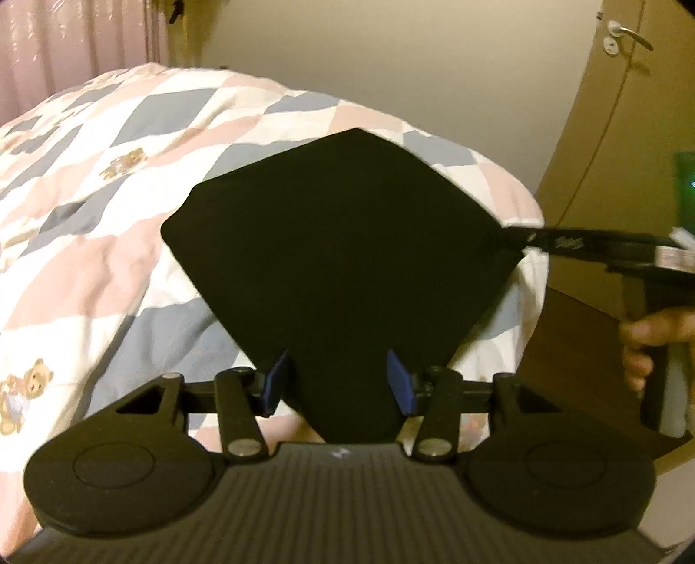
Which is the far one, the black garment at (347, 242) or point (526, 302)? point (526, 302)
